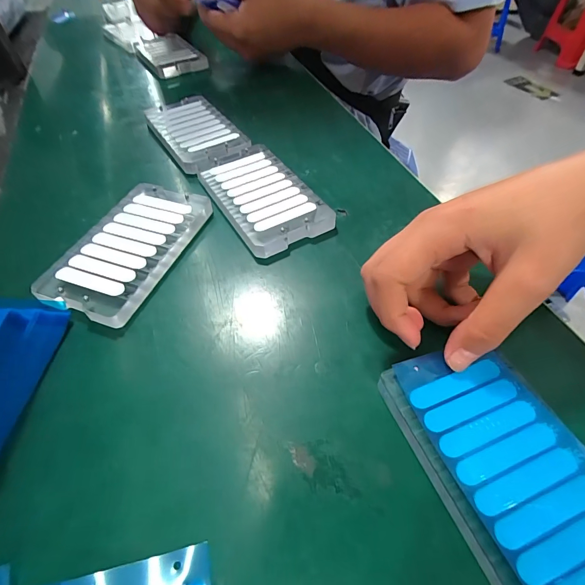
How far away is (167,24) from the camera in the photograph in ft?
1.500

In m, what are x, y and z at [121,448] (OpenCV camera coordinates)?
(-0.085, 0.077, 0.175)

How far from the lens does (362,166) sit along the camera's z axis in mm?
327

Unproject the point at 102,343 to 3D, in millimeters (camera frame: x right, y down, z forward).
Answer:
(-115, 31, 213)

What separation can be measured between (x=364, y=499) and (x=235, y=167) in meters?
0.262

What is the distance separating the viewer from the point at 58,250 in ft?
0.876

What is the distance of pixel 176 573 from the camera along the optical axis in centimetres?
14.4

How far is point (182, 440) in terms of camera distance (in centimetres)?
17.6

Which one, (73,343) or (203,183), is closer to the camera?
(73,343)

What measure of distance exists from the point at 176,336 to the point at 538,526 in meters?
0.198

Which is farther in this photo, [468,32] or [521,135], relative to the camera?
[521,135]

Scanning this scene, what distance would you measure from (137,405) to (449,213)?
0.617 ft

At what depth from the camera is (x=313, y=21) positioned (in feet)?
1.371

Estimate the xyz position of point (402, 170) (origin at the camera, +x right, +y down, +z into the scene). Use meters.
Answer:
(0.100, -0.111, 0.321)

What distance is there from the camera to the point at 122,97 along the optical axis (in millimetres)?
400

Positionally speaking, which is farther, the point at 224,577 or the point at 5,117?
the point at 5,117

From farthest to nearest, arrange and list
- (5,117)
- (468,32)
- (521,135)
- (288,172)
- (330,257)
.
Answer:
(521,135), (468,32), (5,117), (288,172), (330,257)

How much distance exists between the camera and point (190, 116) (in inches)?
14.29

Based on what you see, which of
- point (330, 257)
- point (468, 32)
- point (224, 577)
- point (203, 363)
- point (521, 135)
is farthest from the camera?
point (521, 135)

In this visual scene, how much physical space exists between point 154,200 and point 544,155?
2126 millimetres

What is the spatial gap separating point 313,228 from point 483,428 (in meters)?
0.168

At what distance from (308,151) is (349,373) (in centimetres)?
22.7

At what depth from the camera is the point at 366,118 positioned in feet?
2.000
